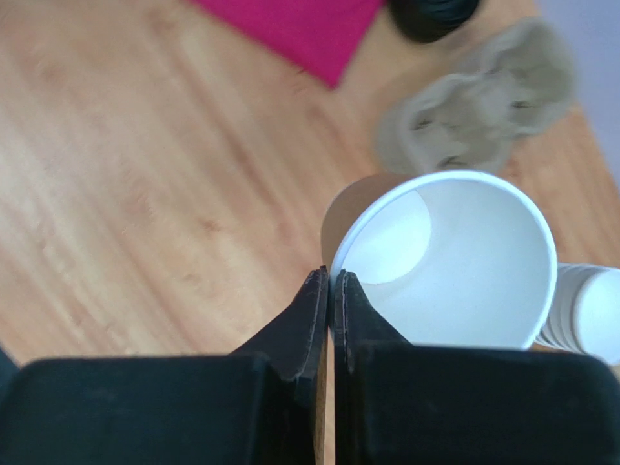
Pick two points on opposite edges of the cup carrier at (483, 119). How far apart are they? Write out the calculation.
Physical span ≈ 10.3 cm
Edges: (450, 72), (509, 156)
Span in the image = √((509 - 450)² + (156 - 72)²) = 103 px
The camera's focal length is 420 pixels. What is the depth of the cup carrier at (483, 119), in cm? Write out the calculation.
Depth = focal length · physical span / span in the image = 420 · 10.3 / 103 = 42.0 cm
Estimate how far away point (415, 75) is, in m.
0.483
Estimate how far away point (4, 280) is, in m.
0.358
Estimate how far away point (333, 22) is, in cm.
43.0
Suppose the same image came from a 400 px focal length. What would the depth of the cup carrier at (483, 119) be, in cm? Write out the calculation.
Depth = focal length · physical span / span in the image = 400 · 10.3 / 103 = 40.0 cm
